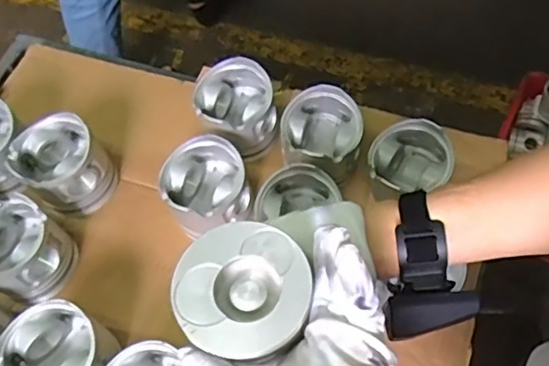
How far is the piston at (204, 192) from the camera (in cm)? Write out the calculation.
Opposite edges: (188, 140), (220, 225)
Physical span ≈ 10.2 cm
Apparent span = √((220 - 188)² + (225 - 140)²) = 91 px
Focal length ≈ 580 px
Distance = focal length × physical span / apparent span = 580 × 10.2 / 91 = 65.0 cm
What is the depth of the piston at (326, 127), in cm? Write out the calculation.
Opposite edges: (336, 86), (336, 182)
Physical span ≈ 11.0 cm
Apparent span = 182 - 86 = 96 px
Distance = focal length × physical span / apparent span = 580 × 11.0 / 96 = 66.5 cm
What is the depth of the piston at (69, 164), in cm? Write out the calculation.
Opposite edges: (27, 127), (104, 204)
Physical span ≈ 12.9 cm
Apparent span = √((104 - 27)² + (204 - 127)²) = 109 px
Distance = focal length × physical span / apparent span = 580 × 12.9 / 109 = 68.6 cm
